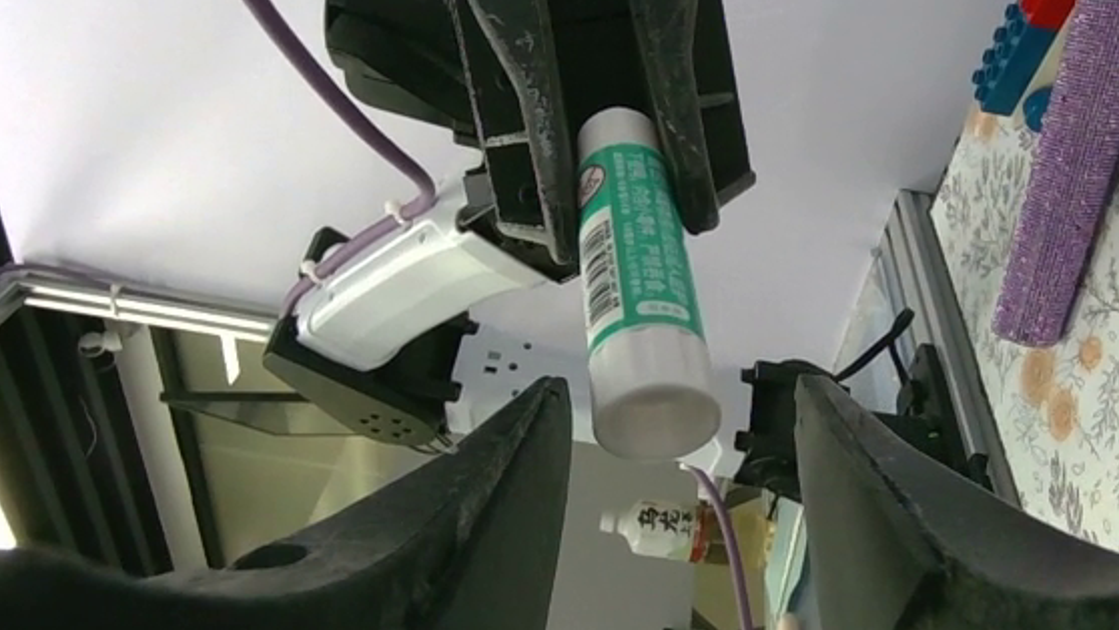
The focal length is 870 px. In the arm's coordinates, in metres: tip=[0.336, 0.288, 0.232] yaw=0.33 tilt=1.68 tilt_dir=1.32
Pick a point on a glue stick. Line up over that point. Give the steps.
Glue stick: pixel (650, 372)
Spot straight below the gripper: right of the picture
Offset right in the picture ≈ 0.011 m (measured parallel to the ground, though from here the point appears left of the landing spot)
Offset up in the picture ≈ -0.022 m
Picture right, in the arm's axes = (cos(yaw), sin(yaw)) = (cos(0.33), sin(0.33)) = (0.946, 0.324)
Picture up, in the arm's axes = (-sin(yaw), cos(yaw)) = (-0.324, 0.946)
Move = offset right * picture right + offset up * picture up = 0.011 * (0.946, 0.324) + (-0.022) * (-0.324, 0.946) = (0.018, -0.017) m
New position = tip + move = (0.336, 0.288) + (0.018, -0.017) = (0.354, 0.271) m
Distance to move = sqrt(0.018^2 + (-0.017)^2) = 0.025 m
Lined up before moving (within 0.02 m)? 0.025 >= 0.02, so no
